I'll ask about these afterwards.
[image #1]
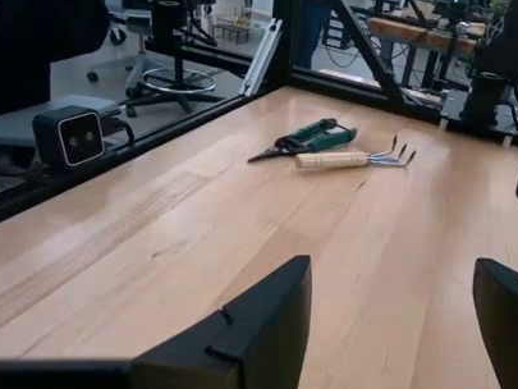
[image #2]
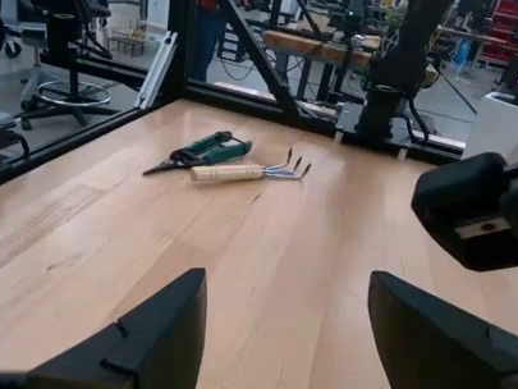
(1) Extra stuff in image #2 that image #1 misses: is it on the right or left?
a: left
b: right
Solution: b
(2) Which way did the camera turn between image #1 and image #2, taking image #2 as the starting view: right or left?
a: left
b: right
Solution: a
